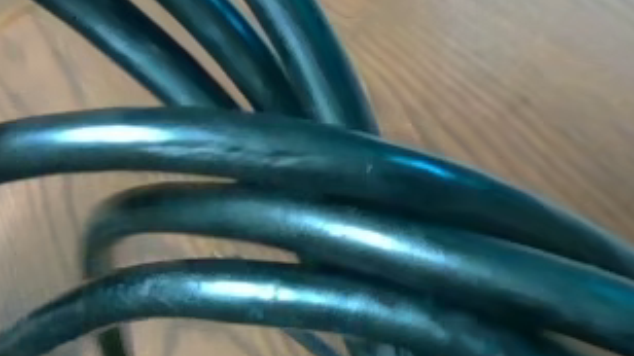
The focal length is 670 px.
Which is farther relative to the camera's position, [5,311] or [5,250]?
[5,250]

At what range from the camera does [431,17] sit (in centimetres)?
61.0

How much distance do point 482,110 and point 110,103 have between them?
1.242 feet

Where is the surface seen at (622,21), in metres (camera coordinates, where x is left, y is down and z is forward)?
(-0.247, -0.127, 0.520)

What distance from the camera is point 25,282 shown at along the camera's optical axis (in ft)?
1.823

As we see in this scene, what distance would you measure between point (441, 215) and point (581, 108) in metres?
0.440

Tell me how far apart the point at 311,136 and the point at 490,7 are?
1.828ft

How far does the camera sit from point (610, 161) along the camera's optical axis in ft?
1.417

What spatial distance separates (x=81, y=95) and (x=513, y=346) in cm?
71.0

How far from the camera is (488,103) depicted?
0.510 metres

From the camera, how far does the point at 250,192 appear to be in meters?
0.085

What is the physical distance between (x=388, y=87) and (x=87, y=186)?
27.5cm

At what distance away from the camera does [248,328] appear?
1.462ft

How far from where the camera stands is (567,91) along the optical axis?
48.9 cm

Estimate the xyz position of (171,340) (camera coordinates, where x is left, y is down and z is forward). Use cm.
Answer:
(9.7, 11.1, 46.2)

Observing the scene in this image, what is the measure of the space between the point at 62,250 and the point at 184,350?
17.2 centimetres

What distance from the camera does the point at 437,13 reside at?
0.611 metres

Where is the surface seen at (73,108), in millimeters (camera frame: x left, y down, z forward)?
(240, -68, 712)

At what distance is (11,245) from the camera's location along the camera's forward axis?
59.5cm
